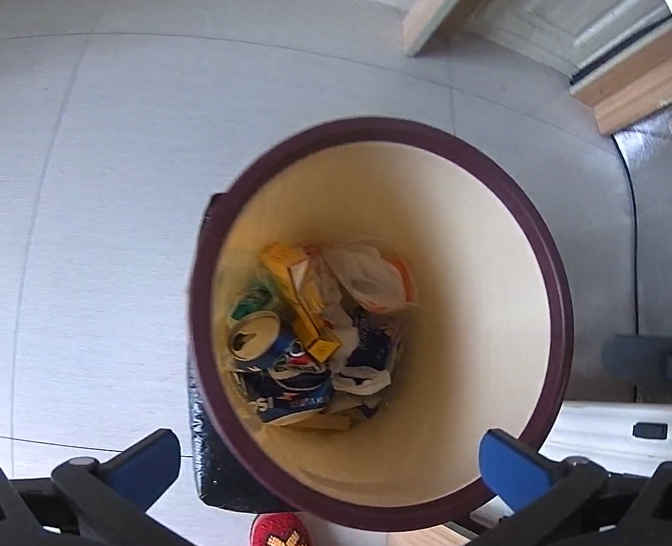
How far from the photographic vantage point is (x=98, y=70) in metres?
0.730

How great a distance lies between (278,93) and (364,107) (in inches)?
6.74

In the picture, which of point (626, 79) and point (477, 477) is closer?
point (477, 477)

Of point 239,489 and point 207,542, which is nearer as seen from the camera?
point 239,489

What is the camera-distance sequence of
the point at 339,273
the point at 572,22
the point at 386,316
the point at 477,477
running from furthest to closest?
1. the point at 572,22
2. the point at 386,316
3. the point at 339,273
4. the point at 477,477

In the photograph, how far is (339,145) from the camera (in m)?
0.271

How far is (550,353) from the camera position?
28.3cm

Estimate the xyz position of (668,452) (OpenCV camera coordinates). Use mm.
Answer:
(362, 180, 363)

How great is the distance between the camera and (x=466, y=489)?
0.242 meters

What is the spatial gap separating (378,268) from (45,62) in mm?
798

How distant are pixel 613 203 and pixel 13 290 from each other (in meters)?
1.363

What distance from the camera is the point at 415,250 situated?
408 millimetres

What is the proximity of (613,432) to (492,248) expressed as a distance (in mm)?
320

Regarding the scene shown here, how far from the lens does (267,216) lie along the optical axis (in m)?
0.315

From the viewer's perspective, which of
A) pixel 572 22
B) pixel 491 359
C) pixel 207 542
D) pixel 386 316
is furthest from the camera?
pixel 572 22

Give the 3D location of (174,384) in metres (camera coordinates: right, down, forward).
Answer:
(-0.253, 0.170, 0.663)

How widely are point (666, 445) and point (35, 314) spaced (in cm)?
89.3

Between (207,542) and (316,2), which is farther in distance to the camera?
(316,2)

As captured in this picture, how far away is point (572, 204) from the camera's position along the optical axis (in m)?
0.989

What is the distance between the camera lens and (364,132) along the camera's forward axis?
10.63 inches

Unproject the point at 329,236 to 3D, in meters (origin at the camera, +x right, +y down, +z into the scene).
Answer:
(-0.007, -0.035, 0.432)

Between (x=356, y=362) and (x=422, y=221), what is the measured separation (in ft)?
0.577

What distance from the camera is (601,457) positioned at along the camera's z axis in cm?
45.8
